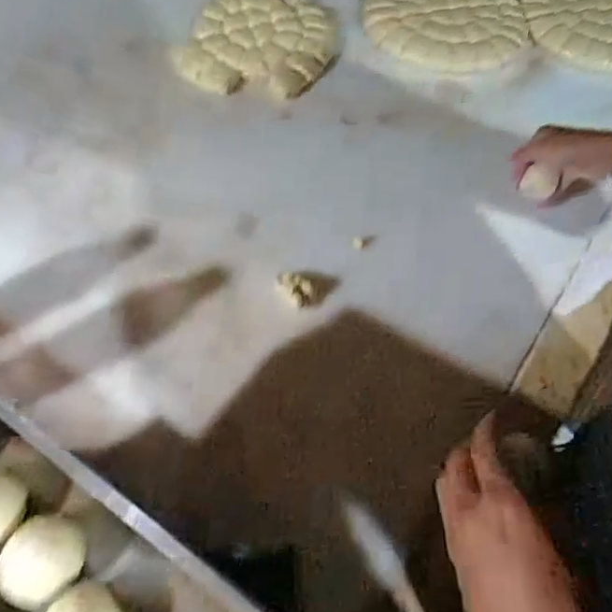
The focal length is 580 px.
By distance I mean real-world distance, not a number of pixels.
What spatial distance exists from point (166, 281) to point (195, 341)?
0.286 feet

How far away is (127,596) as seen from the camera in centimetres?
38.7

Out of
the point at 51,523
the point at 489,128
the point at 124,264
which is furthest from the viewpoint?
the point at 489,128

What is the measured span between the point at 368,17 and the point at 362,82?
0.132 meters

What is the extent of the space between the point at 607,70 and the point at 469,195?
356mm

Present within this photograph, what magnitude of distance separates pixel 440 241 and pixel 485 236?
0.059 meters

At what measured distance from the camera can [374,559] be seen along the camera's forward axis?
0.574 metres

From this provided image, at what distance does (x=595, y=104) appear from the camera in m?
0.846

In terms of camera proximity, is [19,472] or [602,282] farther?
[602,282]

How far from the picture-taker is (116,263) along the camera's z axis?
688mm

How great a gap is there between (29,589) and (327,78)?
74.1 centimetres

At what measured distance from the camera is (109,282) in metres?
0.679

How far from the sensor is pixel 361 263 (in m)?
0.724

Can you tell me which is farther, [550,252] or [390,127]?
[390,127]

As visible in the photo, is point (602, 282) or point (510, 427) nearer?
point (510, 427)

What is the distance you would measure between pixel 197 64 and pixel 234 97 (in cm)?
7.1

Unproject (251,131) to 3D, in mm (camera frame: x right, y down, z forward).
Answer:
(-83, -269, 877)

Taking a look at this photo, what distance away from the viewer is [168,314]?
708 mm

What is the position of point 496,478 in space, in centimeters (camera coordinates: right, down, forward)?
(10.9, 9.8, 33.4)

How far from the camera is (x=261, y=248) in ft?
2.321

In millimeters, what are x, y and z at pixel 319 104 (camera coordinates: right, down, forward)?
(20, -311, 870)

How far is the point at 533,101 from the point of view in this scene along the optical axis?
0.851 meters

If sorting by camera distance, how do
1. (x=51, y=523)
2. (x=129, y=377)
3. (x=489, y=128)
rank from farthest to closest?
(x=489, y=128)
(x=129, y=377)
(x=51, y=523)
